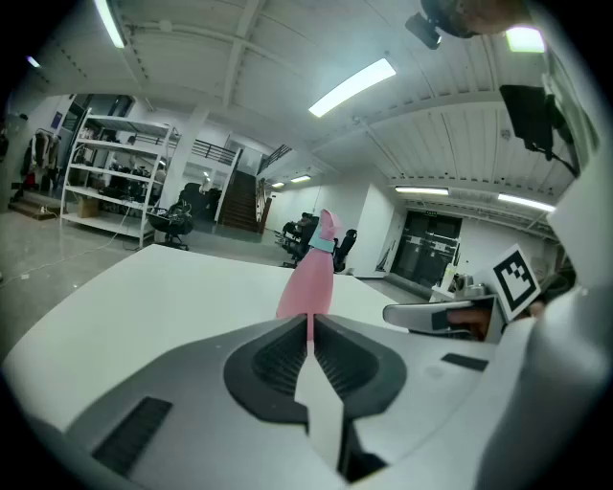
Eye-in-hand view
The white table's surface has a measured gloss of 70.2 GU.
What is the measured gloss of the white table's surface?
The white table's surface has a measured gloss of 70.2 GU.
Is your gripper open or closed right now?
The gripper looks closed, with its jaws together in front of the camera.
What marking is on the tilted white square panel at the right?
A black-and-white fiducial marker pattern
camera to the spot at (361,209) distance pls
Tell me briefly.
Roughly 3.13 meters.
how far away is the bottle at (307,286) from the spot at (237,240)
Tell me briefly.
About 2.87 meters.
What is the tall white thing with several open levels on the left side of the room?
It is a metal shelving unit.
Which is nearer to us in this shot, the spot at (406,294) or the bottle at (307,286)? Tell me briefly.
That would be the bottle at (307,286).
